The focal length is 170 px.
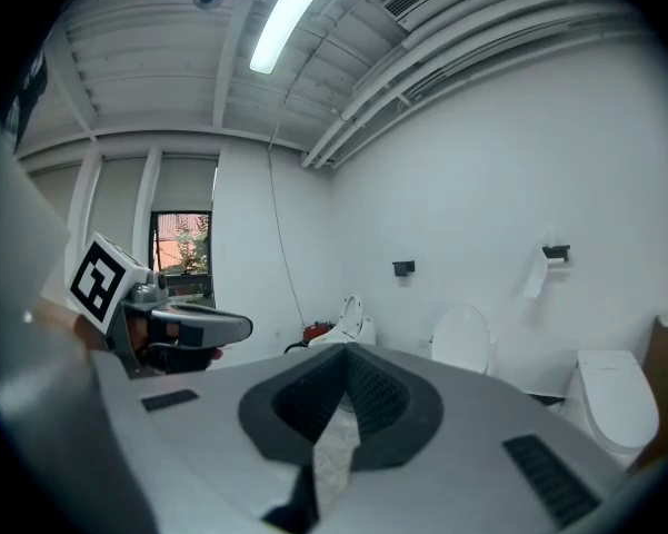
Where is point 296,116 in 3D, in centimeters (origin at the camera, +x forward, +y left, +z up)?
(160.2, 48.8, 183.1)

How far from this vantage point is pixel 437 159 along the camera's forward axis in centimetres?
110.1

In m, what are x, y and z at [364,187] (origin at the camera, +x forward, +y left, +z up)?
(1.856, -0.352, 0.949)

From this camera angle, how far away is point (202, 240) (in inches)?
69.68

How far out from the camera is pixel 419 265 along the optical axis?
54.03 inches

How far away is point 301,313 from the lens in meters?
2.050

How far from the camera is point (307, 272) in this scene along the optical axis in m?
2.129

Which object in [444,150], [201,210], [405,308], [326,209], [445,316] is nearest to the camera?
[445,316]

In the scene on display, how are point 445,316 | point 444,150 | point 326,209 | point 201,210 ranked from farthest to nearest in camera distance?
point 326,209 → point 201,210 → point 444,150 → point 445,316

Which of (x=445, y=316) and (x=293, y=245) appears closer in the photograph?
(x=445, y=316)

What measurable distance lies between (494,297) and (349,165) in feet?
7.143

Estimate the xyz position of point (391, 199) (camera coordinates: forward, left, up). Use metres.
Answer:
(1.545, -0.575, 0.674)

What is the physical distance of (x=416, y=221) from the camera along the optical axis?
1.357m

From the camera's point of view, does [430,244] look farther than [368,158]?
No

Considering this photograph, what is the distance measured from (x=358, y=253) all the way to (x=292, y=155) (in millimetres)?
1688

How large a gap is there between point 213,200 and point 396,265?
2.056 metres

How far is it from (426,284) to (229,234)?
2.045 meters

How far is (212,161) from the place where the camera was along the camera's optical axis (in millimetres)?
1728

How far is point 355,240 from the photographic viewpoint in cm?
205.3

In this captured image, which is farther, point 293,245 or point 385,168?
point 293,245

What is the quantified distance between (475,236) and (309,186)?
2067 millimetres

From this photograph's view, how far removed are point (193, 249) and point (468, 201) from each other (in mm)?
2803

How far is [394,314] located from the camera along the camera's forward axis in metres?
1.637
